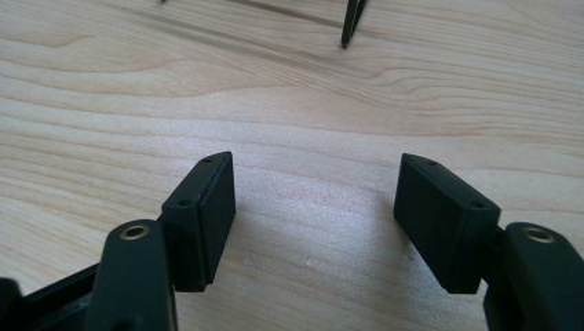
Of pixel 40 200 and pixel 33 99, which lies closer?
pixel 40 200

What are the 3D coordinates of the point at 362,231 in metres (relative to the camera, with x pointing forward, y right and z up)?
(0.104, 0.025, -0.023)

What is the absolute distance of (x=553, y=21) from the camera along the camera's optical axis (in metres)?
0.161

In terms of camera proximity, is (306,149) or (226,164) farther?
(306,149)

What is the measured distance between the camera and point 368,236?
103 millimetres

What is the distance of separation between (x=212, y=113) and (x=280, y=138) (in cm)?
3.2

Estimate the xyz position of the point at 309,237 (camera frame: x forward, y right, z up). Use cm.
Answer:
(10.3, 0.6, -2.5)

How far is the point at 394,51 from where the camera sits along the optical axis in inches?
5.83

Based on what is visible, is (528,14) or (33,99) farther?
(528,14)

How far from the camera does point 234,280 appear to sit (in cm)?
9.6

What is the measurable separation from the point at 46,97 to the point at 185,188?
10.9 centimetres

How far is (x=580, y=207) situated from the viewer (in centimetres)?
10.9

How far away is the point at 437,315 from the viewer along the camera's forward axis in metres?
0.091

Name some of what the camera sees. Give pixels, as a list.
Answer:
- basket (353,24)

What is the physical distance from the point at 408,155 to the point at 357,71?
0.217 feet

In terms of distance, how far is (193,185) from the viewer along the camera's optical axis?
0.073 m

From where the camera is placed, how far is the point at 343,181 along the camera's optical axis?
11.3 centimetres
